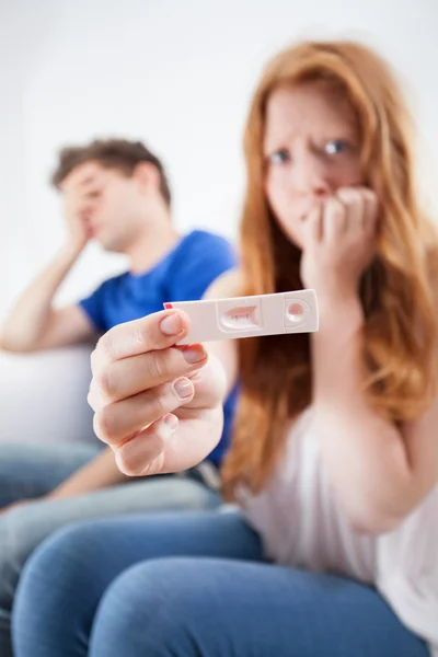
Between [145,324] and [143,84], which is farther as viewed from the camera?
[143,84]

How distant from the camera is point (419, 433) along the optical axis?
25.9 inches

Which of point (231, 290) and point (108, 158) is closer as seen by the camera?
point (231, 290)

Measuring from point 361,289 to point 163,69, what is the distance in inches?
16.9

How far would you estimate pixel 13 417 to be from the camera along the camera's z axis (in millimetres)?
946

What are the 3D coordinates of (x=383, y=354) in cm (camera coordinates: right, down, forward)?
(16, 2, 70)

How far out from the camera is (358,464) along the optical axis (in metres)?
0.64

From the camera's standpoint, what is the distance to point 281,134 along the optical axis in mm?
786

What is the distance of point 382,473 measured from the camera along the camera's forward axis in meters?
0.63

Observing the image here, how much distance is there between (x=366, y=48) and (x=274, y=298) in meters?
0.56

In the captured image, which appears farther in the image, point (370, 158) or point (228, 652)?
point (370, 158)

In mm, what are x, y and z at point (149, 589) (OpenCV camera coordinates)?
(-55, 205, 576)

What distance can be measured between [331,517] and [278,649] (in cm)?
16

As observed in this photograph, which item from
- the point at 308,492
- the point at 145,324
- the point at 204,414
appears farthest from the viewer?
the point at 308,492

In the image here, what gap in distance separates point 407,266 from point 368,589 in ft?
1.02

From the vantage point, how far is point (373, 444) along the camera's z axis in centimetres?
64

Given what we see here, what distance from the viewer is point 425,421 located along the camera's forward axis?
66cm

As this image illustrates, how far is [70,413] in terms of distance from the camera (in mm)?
958

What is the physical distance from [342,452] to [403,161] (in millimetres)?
323

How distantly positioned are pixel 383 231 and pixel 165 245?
0.31 m

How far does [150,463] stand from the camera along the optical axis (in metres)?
0.42

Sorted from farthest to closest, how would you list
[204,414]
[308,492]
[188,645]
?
[308,492] → [188,645] → [204,414]

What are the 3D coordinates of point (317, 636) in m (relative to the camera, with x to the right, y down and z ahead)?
(0.08, 0.24, 0.57)
